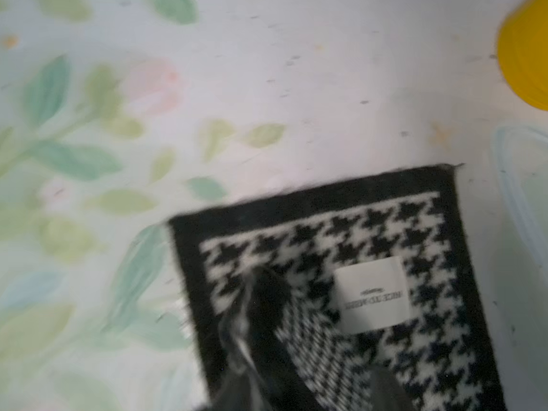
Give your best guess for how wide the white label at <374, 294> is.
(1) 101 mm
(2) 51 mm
(2) 51 mm
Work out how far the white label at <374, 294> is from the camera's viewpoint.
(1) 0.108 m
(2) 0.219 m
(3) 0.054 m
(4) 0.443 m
(2) 0.219 m
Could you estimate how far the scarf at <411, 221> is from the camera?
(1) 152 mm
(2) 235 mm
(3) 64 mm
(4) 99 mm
(2) 235 mm
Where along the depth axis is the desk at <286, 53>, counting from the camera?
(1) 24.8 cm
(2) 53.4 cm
(1) 24.8 cm
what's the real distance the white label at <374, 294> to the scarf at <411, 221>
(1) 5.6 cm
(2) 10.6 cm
(1) 5.6 cm
